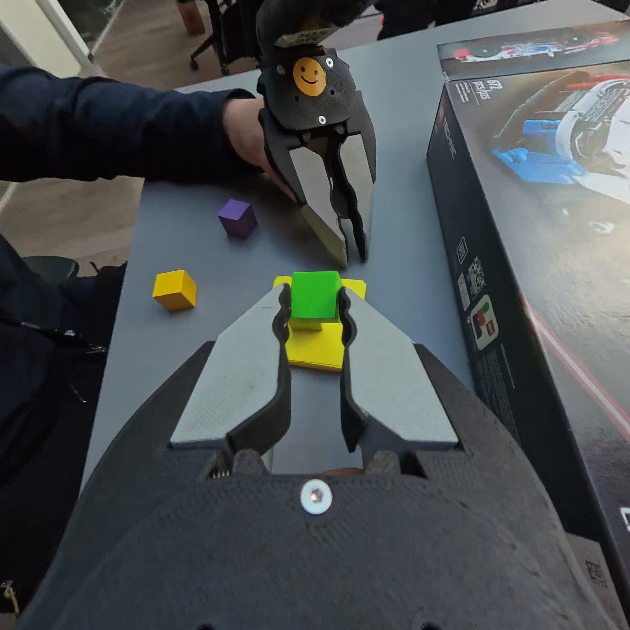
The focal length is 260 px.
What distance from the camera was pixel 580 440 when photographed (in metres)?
0.103

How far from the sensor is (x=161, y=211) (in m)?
0.316

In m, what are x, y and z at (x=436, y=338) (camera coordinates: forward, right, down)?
(0.204, 0.093, 0.018)

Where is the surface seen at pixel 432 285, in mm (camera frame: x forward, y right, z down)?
(226, 100, -25)

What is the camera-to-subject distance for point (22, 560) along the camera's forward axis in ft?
0.972

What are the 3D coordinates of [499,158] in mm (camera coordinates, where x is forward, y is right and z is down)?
(189, 132, -112)

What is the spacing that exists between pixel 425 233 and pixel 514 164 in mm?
82

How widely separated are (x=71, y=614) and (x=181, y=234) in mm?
310

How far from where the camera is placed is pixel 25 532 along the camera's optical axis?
0.299m

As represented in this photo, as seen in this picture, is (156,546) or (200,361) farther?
(200,361)

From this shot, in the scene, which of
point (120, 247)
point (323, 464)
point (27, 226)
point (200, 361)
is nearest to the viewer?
point (200, 361)

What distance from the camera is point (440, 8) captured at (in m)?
1.323

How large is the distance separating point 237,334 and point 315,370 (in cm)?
11.4

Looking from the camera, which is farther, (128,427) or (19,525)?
(19,525)

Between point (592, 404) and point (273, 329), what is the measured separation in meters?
0.134

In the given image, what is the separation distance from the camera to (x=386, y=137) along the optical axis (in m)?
0.335

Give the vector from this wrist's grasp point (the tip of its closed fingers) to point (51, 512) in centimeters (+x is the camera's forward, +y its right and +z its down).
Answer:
(14.9, -30.0, 23.9)

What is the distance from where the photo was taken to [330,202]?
8.53 inches

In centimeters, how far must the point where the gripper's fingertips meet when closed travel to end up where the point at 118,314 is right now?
21.0

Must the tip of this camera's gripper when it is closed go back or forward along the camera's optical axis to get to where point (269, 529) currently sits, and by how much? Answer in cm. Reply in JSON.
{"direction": "back", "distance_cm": 10.7}

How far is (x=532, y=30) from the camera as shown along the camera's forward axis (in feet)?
1.396

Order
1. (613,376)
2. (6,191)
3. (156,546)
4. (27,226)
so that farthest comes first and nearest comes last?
(6,191) → (27,226) → (613,376) → (156,546)

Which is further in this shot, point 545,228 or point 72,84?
point 72,84

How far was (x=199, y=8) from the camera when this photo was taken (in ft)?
10.466

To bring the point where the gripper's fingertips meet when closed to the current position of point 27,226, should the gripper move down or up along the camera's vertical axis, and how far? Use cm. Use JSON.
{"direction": "up", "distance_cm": 53.5}

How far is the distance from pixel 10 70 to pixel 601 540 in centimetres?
58.4

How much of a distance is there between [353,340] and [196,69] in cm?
343.6
